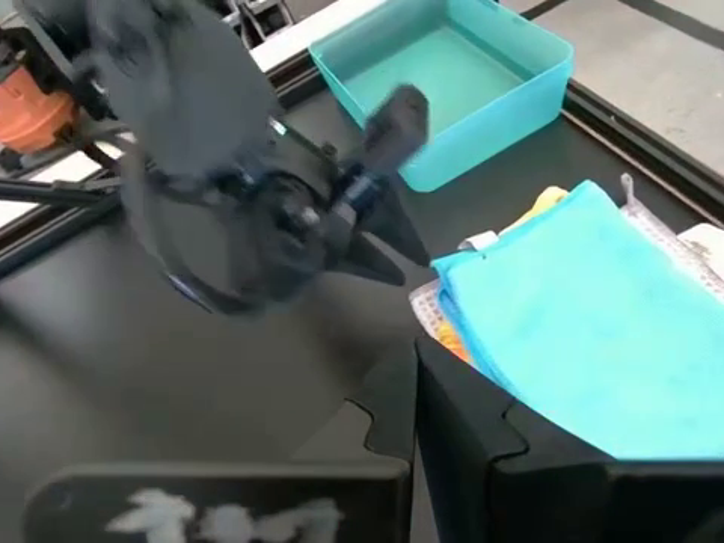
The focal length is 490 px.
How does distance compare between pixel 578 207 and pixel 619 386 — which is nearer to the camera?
pixel 619 386

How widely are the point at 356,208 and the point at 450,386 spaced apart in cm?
23.5

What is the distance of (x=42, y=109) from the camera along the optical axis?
2.282m

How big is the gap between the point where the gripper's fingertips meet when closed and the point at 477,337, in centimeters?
23.8

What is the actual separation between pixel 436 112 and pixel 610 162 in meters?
0.190

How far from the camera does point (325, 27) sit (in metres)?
0.703

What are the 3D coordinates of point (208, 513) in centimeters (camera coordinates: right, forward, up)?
(-1.1, 3.5, -1.7)

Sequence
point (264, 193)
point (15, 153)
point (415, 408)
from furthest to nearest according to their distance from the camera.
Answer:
point (15, 153), point (264, 193), point (415, 408)

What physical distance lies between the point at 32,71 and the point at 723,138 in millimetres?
2759

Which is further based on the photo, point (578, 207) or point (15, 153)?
point (15, 153)

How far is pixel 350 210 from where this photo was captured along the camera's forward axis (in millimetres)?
305

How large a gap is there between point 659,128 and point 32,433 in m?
1.700

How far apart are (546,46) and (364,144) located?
29.4cm

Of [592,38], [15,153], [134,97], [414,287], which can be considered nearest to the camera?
[134,97]

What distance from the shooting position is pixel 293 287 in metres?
0.264

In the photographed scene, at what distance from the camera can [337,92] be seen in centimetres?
57.1

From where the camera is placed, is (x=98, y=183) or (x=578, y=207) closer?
(x=578, y=207)

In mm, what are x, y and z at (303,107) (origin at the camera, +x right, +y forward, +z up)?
(-74, 620, 208)

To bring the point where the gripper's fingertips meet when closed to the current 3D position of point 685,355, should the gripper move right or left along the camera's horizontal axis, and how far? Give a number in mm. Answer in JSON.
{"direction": "right", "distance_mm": 185}

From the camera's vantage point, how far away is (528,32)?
1.575 feet

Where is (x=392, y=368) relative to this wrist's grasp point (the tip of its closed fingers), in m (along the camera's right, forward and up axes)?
(-0.005, -0.023, 0.002)

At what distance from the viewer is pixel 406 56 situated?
61.1cm

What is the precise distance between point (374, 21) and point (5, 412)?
59.3 centimetres

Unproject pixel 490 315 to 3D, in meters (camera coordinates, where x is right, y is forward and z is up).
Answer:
(0.089, 0.338, -0.031)

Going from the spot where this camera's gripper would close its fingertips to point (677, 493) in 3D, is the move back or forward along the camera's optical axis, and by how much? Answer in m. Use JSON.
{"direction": "back", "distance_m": 0.075}

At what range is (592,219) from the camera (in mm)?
351

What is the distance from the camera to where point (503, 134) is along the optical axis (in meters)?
0.467
